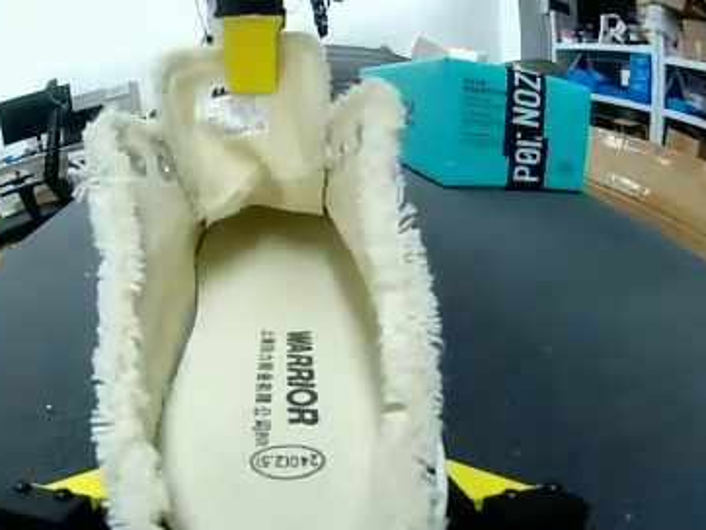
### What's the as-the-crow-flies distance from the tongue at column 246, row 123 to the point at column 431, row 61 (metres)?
0.34 metres.

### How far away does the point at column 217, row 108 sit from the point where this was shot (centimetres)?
15 centimetres.

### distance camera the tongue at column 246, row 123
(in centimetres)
15 centimetres.

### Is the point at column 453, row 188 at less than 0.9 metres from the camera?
Yes.

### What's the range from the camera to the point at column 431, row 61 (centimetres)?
41 centimetres.

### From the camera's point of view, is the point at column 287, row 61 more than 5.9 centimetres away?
Yes.

